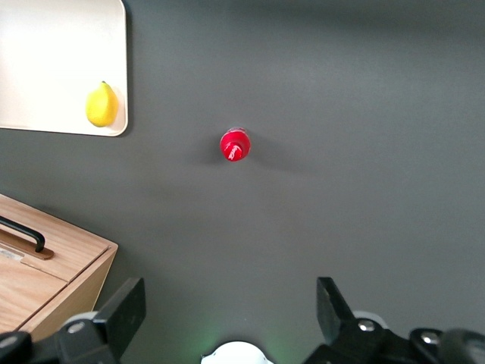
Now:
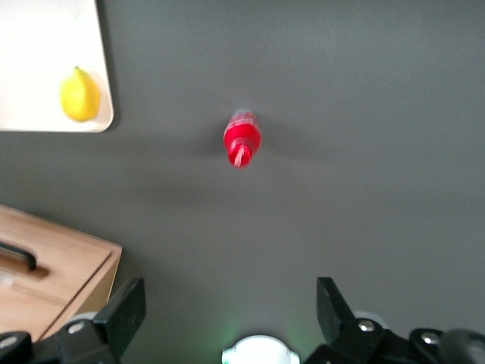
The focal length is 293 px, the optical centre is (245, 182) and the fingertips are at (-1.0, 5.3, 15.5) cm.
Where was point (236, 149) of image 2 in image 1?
[230, 147]
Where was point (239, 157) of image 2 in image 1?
[232, 153]
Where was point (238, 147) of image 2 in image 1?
[232, 146]
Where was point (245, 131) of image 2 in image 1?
[239, 136]
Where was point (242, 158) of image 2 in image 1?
[235, 152]
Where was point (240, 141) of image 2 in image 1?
[234, 142]
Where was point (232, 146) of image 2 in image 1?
[227, 146]
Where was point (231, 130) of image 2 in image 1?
[227, 135]
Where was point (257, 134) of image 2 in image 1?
[248, 141]
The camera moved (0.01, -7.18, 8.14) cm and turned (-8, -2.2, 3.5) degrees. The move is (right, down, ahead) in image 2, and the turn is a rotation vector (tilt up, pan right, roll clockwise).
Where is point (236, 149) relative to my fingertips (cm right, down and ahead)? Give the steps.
In image 1: (230, 147)
Lens distortion: small
Corrected for the turn = (230, 147) rotated by (8, 2.2, -3.5) degrees = (238, 105)
Parallax in y = 105 - 149 = -44 px
Pixels from centre = 105 - 182 = -77 px
Depth = (focal length * move down - pixels from centre * move ahead) / parallax = (293 * (-7.18) - (-77) * 8.14) / (-44) = (-2103.74 - (-626.78)) / (-44) = -1476.96 / (-44) = 33.6 cm
Right of the camera = (x - centre x) * depth / focal length = (236 - 245) * 33.6 / 293 = -1.0 cm
Down from the camera = (y - centre y) * depth / focal length = (149 - 182) * 33.6 / 293 = -3.8 cm
Offset = (right, down, depth) - fingertips = (-1.0, -3.8, 33.6) - (-1.0, 5.3, 15.5) = (0.0, -9.1, 18.1) cm
Is that point where the fingertips would close? no
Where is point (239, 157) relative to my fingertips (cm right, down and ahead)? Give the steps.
In image 1: (232, 153)
Lens distortion: small
Corrected for the turn = (232, 153) rotated by (8, 2.2, -3.5) degrees = (240, 111)
Parallax in y = 111 - 157 = -46 px
Pixels from centre = 111 - 182 = -71 px
Depth = (focal length * move down - pixels from centre * move ahead) / parallax = (293 * (-7.18) - (-71) * 8.14) / (-46) = (-2103.74 - (-577.94)) / (-46) = -1525.8 / (-46) = 33.2 cm
Right of the camera = (x - centre x) * depth / focal length = (239 - 245) * 33.2 / 293 = -0.7 cm
Down from the camera = (y - centre y) * depth / focal length = (157 - 182) * 33.2 / 293 = -2.8 cm
Offset = (right, down, depth) - fingertips = (-0.7, -2.8, 33.2) - (-1.0, 5.3, 15.5) = (0.3, -8.1, 17.7) cm
Is that point where the fingertips would close? no
